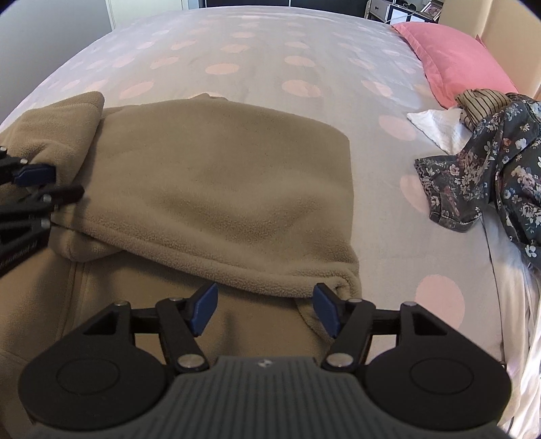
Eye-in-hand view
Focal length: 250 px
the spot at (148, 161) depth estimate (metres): 0.214
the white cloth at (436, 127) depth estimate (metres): 0.357
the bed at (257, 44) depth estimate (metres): 0.552
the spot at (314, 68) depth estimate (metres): 0.468
